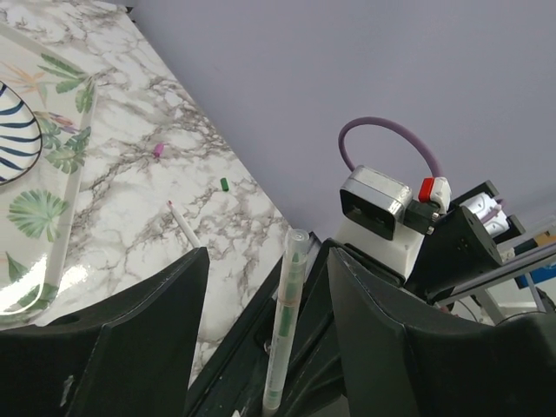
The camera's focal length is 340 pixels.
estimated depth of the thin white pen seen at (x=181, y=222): 59 cm
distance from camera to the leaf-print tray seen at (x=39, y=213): 41 cm
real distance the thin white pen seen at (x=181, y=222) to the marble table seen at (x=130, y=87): 31 cm
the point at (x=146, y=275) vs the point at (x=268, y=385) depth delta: 31 cm
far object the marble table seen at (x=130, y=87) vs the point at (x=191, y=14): the point at (x=191, y=14)
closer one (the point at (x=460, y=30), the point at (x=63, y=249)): the point at (x=63, y=249)
